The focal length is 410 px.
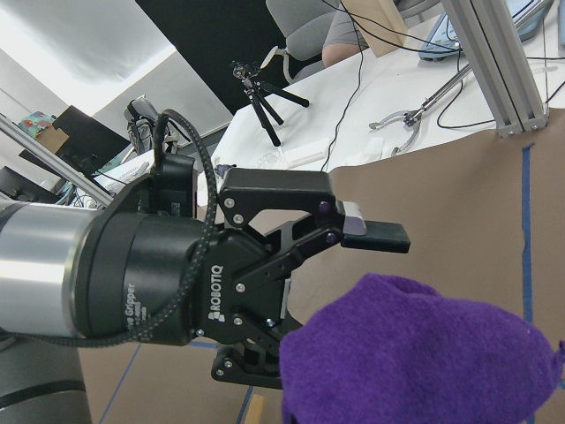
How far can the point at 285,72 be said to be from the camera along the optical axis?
2.49m

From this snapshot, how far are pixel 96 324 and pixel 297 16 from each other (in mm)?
2393

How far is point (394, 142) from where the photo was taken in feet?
3.22

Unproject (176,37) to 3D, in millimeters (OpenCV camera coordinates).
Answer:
(-759, -1223, 2883)

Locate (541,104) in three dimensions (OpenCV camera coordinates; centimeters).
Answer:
(36.8, -15.1, 58.1)

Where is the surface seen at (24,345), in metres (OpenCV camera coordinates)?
(-0.177, 0.093, 0.278)

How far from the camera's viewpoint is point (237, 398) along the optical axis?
26.30 inches

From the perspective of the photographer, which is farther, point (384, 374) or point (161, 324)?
point (161, 324)

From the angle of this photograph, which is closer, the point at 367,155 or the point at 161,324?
the point at 161,324

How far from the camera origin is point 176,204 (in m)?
0.29

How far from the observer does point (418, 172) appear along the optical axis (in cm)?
71.7

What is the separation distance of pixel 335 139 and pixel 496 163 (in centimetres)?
57.6

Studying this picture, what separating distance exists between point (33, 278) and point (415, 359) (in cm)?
18.1

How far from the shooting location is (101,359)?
1.02m

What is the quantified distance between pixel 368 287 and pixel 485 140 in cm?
59.5

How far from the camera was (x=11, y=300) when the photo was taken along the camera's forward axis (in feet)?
0.67

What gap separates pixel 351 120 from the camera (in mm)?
1161

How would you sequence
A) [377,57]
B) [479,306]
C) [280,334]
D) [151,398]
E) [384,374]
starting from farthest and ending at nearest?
[377,57] > [151,398] > [280,334] > [479,306] > [384,374]

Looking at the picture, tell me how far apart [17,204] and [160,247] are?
3.52 inches

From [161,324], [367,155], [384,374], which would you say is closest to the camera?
[384,374]

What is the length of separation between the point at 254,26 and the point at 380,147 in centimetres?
192.9

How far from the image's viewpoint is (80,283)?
0.665ft
